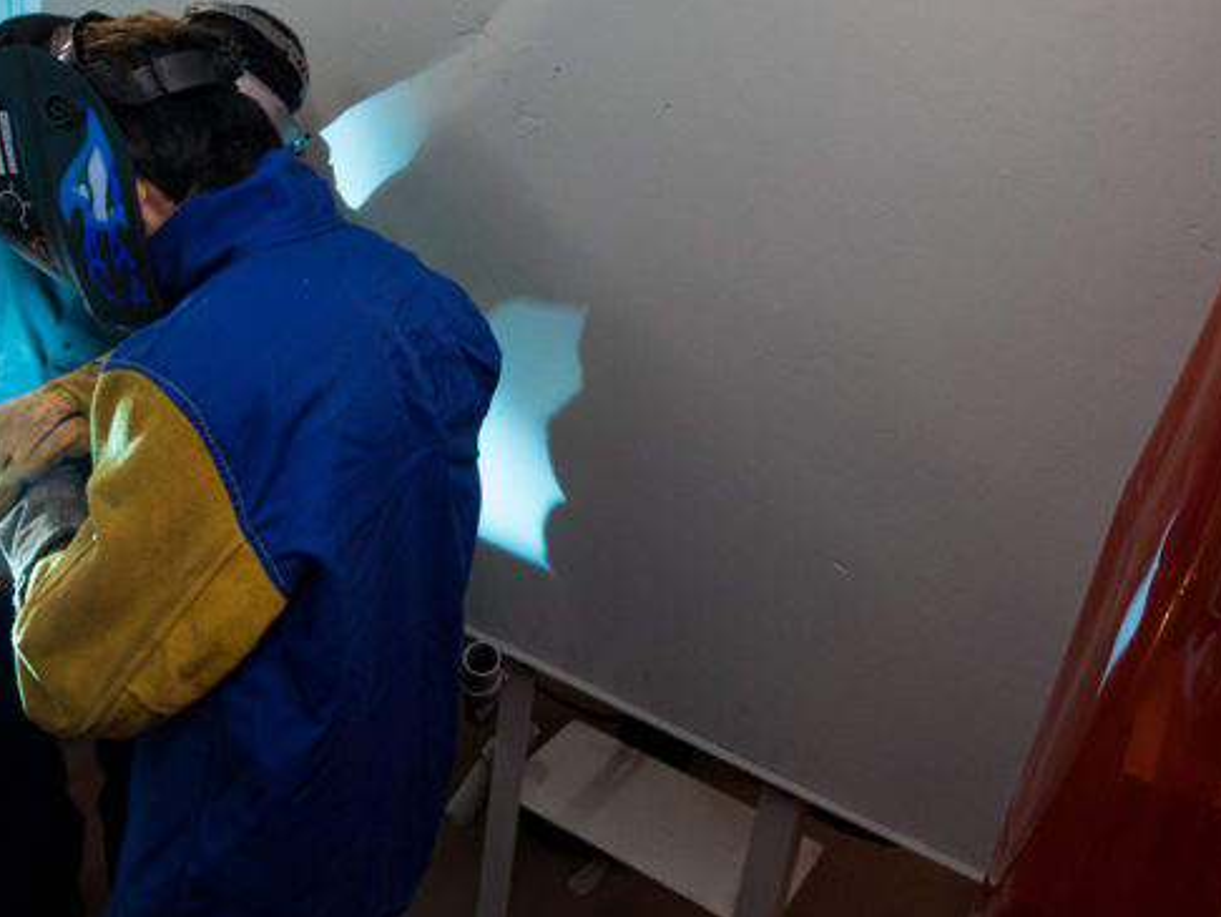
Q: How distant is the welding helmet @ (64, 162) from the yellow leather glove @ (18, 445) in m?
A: 0.29 metres
